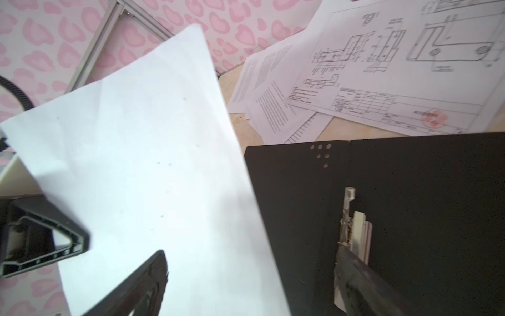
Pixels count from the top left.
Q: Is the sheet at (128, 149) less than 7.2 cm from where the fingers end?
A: no
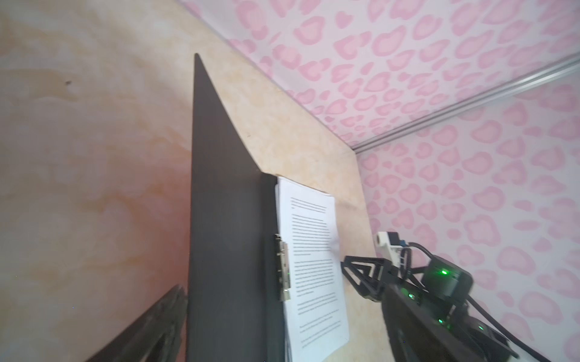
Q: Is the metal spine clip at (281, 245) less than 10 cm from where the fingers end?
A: no
